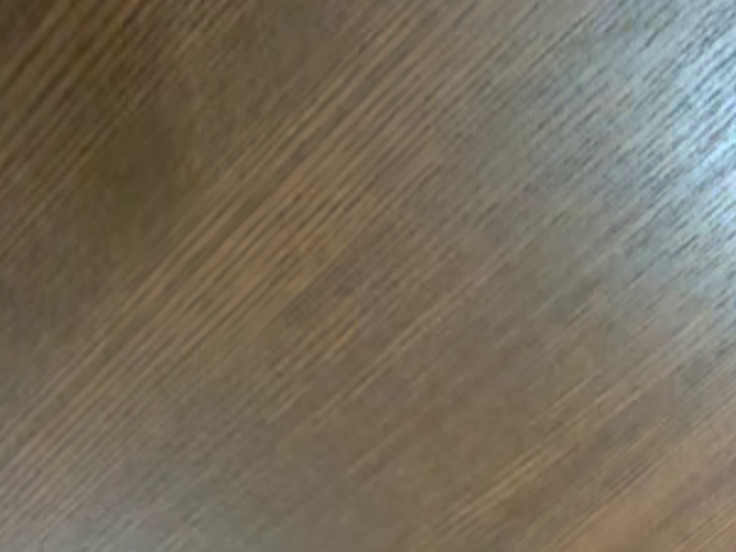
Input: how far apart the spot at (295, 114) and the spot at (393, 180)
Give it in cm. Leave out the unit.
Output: 2.7
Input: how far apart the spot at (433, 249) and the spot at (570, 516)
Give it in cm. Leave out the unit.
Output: 10.6
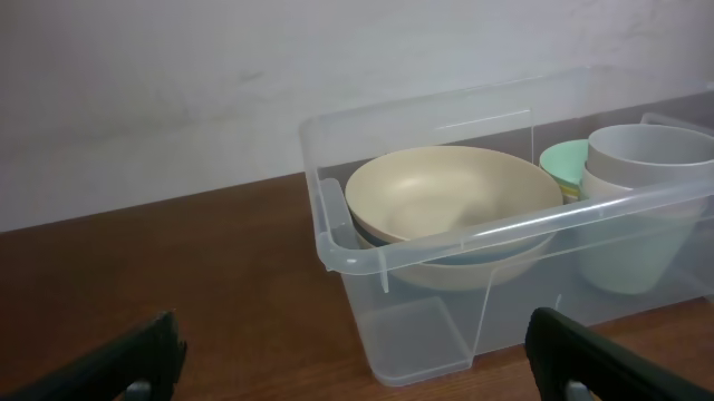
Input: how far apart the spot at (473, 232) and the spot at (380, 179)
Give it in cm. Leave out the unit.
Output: 22.5
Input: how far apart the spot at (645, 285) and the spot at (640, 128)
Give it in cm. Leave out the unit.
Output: 12.2
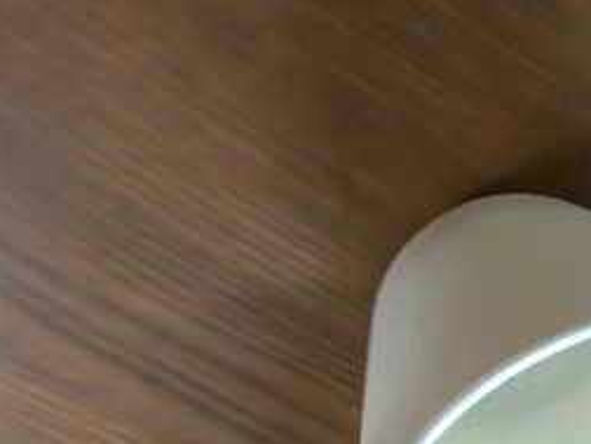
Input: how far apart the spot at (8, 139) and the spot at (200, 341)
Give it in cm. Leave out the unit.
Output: 5.8
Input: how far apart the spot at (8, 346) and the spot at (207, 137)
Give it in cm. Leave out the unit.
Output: 6.5
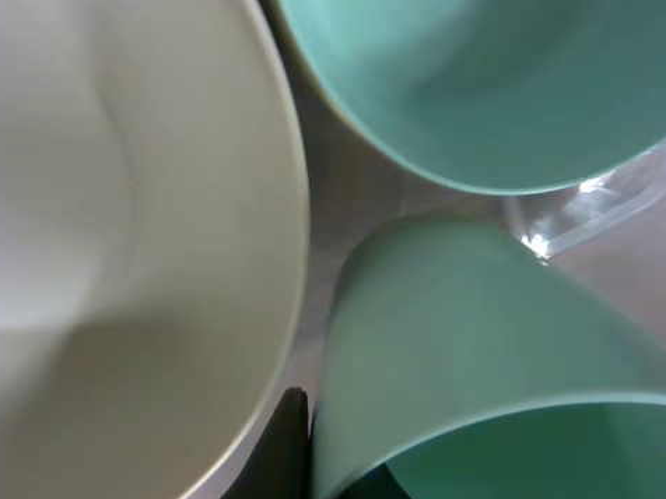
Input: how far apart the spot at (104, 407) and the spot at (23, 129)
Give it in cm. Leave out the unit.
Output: 8.2
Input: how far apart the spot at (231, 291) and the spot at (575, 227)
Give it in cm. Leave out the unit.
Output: 15.7
